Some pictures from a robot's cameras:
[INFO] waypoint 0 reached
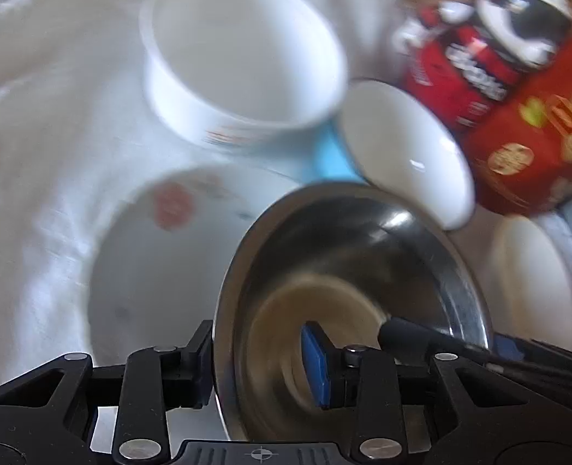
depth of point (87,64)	26.2 cm
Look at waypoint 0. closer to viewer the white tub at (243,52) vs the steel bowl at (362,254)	the steel bowl
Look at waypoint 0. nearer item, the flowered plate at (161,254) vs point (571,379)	point (571,379)
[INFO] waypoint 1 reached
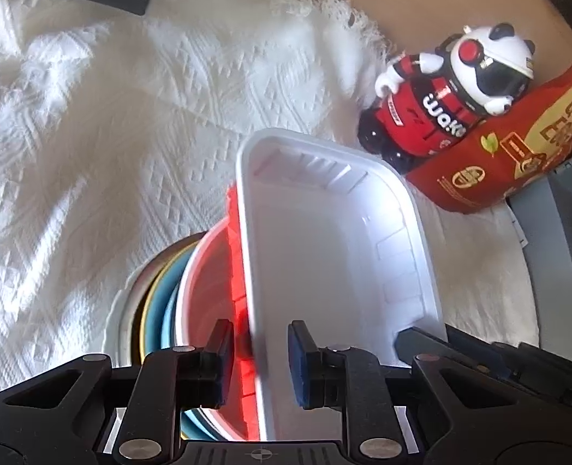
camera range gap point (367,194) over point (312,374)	12.5 cm
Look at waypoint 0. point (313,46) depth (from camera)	29.2 cm
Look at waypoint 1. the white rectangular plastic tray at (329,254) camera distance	20.9 cm
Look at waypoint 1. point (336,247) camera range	21.3 cm
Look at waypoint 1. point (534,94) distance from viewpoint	36.1 cm
